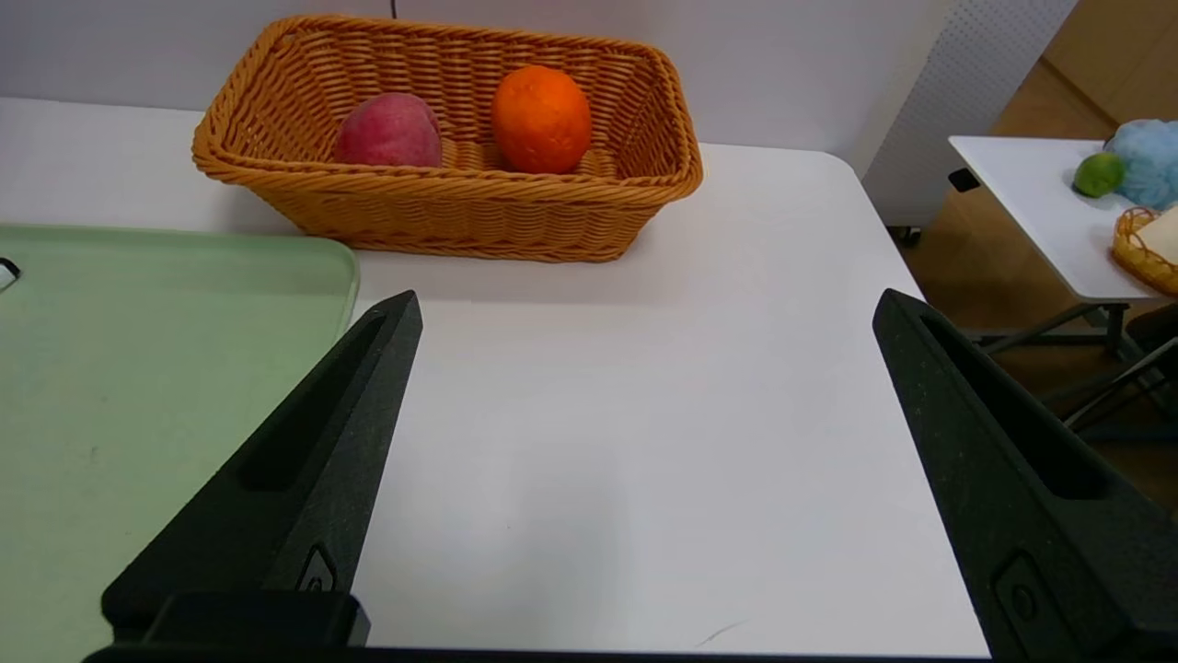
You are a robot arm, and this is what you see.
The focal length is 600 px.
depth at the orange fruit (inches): 16.1
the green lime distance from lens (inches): 39.3
